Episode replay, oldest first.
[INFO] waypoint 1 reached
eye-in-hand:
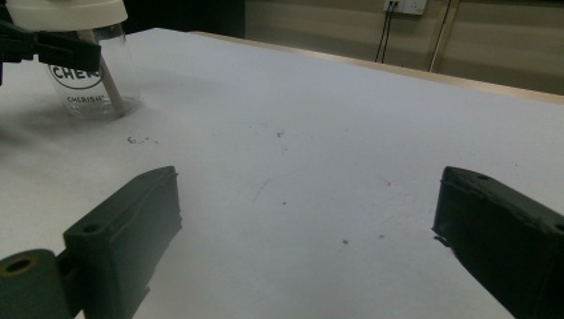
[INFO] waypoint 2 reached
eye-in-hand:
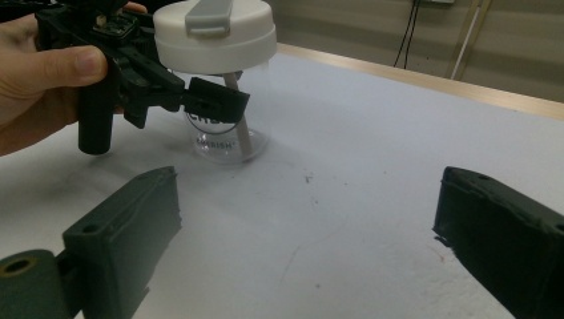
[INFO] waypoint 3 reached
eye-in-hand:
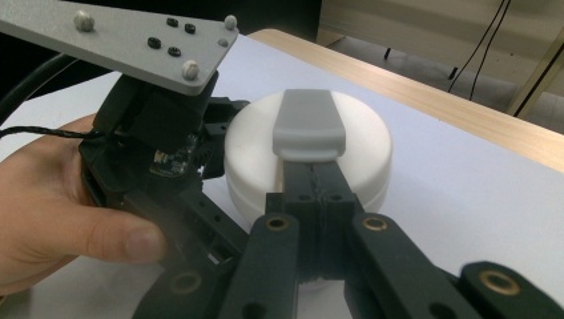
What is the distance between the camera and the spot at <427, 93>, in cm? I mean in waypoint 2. ~34.3 centimeters.
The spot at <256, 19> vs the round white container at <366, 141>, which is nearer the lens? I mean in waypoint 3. The round white container at <366, 141>.
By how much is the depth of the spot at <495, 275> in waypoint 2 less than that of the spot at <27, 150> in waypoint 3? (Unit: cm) 6.3 centimeters.
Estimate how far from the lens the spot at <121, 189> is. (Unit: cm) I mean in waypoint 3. ~11.5 centimeters.
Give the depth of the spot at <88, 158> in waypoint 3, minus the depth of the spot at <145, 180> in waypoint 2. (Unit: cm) 4.2 centimeters.
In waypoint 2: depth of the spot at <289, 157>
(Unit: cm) ~25.1 centimeters.
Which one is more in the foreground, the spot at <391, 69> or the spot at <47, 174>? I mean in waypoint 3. The spot at <47, 174>.
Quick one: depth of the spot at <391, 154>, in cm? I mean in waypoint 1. ~23.7 centimeters.
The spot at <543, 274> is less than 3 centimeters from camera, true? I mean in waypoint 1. No.
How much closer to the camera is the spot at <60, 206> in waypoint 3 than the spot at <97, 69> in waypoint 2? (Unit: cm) 3.7 centimeters.
